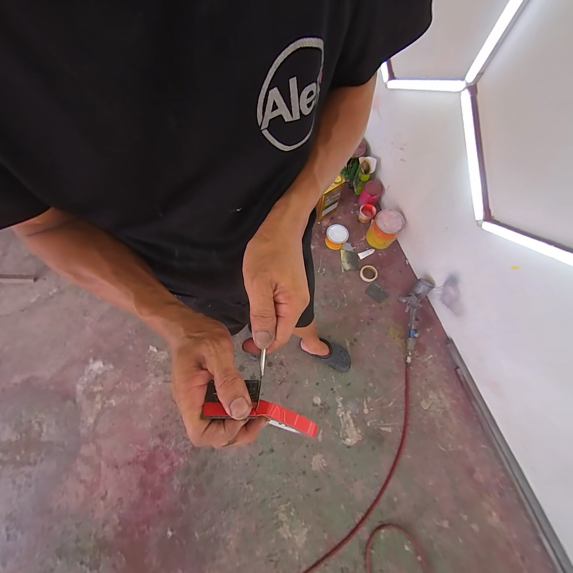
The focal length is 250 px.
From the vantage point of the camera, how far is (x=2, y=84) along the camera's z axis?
0.134 m

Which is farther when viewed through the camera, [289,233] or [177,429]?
[177,429]

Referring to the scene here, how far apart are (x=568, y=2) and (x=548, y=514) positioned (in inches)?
70.82

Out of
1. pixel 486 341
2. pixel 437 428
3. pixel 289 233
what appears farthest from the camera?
pixel 437 428

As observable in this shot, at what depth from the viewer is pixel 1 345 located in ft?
4.274

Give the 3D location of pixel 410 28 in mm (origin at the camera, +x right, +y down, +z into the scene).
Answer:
(130, -272, 261)

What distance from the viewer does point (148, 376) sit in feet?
4.027

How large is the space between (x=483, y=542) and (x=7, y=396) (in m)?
2.284

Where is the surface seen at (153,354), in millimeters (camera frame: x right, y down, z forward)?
(-679, 348, 1267)

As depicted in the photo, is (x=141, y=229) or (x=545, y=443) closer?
(x=141, y=229)

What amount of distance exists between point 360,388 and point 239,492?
2.325 ft

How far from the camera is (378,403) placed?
47.19 inches

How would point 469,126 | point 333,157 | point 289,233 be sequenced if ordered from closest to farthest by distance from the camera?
point 289,233 < point 333,157 < point 469,126

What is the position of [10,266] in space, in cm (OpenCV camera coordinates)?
(-162.6, -12.0, 145.4)

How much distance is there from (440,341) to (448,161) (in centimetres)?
86.8

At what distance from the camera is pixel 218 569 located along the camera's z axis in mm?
1020

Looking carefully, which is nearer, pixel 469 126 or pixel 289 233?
pixel 289 233

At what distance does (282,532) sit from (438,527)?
0.660 m

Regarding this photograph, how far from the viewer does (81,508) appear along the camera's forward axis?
107.9 centimetres

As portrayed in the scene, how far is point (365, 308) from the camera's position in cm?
137.2

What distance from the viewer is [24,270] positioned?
4.785ft

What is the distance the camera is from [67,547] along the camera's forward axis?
1030 millimetres

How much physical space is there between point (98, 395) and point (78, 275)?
1.257 metres
